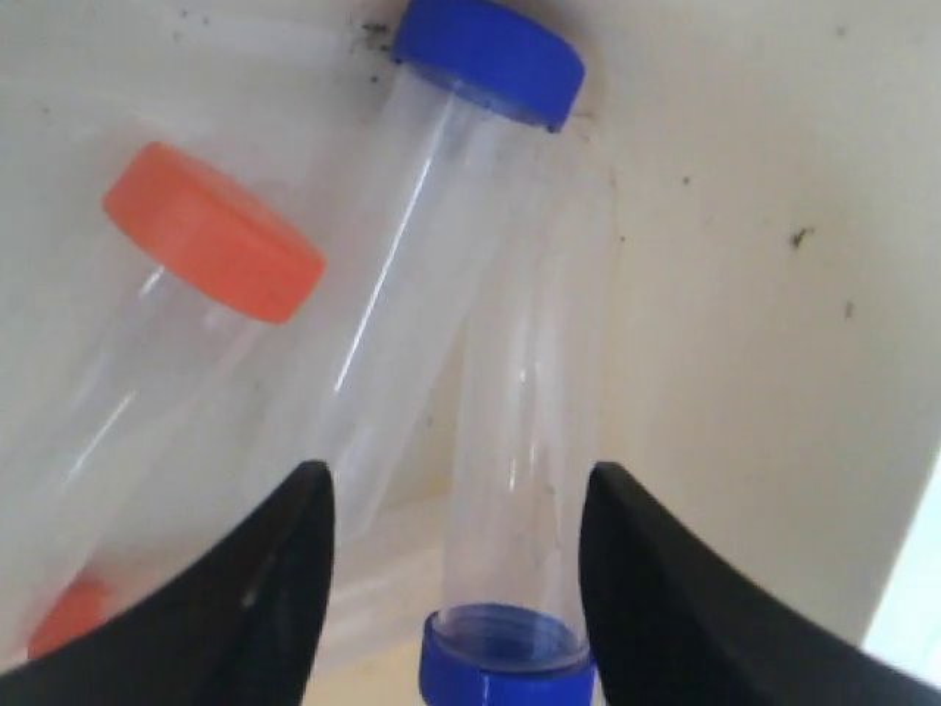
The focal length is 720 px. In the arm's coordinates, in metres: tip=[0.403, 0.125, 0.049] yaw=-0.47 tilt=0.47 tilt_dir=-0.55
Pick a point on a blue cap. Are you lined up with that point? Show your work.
Blue cap: at (475, 47)
Going straight down, the gripper lands at: (362, 386)
Error right in the picture ~ 0.014 m
Error up in the picture ~ 0.072 m
Picture right, in the arm's axes = (cos(yaw), sin(yaw)) = (cos(-0.47), sin(-0.47)) = (0.892, -0.453)
Picture up, in the arm's axes = (-sin(yaw), cos(yaw)) = (0.453, 0.892)
Move = error right * picture right + error up * picture up = 0.014 * (0.892, -0.453) + 0.072 * (0.453, 0.892) = (0.045, 0.058) m
Goal = tip + move = (0.403, 0.125) + (0.045, 0.058) = (0.448, 0.183) m
Length of the move = sqrt(0.045**2 + 0.058**2) = 0.073 m
Lined up (within 0.02 m)? 0.073 >= 0.02, so no
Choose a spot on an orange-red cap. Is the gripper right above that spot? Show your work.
Orange-red cap: at (178, 206)
Going straight down, the gripper lands at: (362, 386)
Error right in the picture ~ -0.035 m
Error up in the picture ~ 0.049 m
Picture right, in the arm's axes = (cos(yaw), sin(yaw)) = (cos(-0.47), sin(-0.47)) = (0.892, -0.453)
Picture up, in the arm's axes = (-sin(yaw), cos(yaw)) = (0.453, 0.892)
Move = error right * picture right + error up * picture up = -0.035 * (0.892, -0.453) + 0.049 * (0.453, 0.892) = (-0.009, 0.060) m
Goal = tip + move = (0.403, 0.125) + (-0.009, 0.060) = (0.394, 0.185) m
Length of the move = sqrt((-0.009)**2 + 0.060**2) = 0.061 m
Lined up (within 0.02 m)? 0.061 >= 0.02, so no
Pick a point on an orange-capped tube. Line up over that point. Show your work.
Orange-capped tube: at (174, 293)
Going straight down, the gripper lands at: (362, 386)
Error right in the picture ~ -0.035 m
Error up in the picture ~ 0.027 m
Picture right, in the arm's axes = (cos(yaw), sin(yaw)) = (cos(-0.47), sin(-0.47)) = (0.892, -0.453)
Picture up, in the arm's axes = (-sin(yaw), cos(yaw)) = (0.453, 0.892)
Move = error right * picture right + error up * picture up = -0.035 * (0.892, -0.453) + 0.027 * (0.453, 0.892) = (-0.019, 0.040) m
Goal = tip + move = (0.403, 0.125) + (-0.019, 0.040) = (0.384, 0.165) m
Length of the move = sqrt((-0.019)**2 + 0.040**2) = 0.044 m
Lined up before moving (within 0.02 m)? 0.044 >= 0.02, so no
